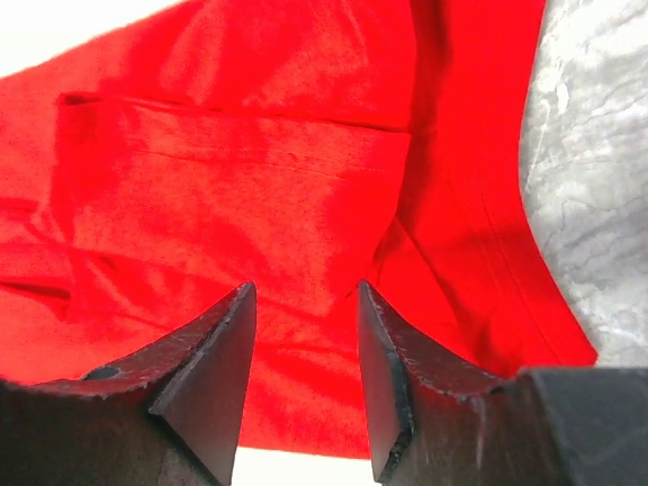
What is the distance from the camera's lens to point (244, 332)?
0.129 meters

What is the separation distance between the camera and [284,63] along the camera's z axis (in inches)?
7.40

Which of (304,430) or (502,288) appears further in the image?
(304,430)

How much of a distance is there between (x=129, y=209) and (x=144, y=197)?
0.010 meters

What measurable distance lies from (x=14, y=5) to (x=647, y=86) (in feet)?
0.986

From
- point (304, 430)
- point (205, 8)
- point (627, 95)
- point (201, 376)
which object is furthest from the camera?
point (304, 430)

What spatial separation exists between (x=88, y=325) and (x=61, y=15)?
16.7 centimetres

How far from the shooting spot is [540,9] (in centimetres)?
16.3

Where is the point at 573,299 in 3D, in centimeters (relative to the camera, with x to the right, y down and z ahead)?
(10.3, 2.3, 18.2)

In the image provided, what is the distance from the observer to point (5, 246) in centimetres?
25.8

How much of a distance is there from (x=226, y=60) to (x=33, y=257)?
0.556 ft

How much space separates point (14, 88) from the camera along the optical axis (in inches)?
9.31

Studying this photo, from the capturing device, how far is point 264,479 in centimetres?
25.0

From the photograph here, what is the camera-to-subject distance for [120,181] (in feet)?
0.696

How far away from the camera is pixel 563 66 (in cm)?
16.6

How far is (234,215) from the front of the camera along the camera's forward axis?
8.02 inches

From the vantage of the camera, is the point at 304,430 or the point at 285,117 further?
the point at 304,430

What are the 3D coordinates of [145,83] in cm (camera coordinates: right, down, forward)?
(-8.2, -7.3, 20.2)

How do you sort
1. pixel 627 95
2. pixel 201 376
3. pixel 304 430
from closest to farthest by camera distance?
pixel 201 376 < pixel 627 95 < pixel 304 430

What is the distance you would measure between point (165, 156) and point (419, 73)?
0.390 feet

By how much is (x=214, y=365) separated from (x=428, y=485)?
0.051 meters

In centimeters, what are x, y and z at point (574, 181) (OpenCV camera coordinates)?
(9.8, -2.4, 17.3)

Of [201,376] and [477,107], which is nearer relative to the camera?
[201,376]
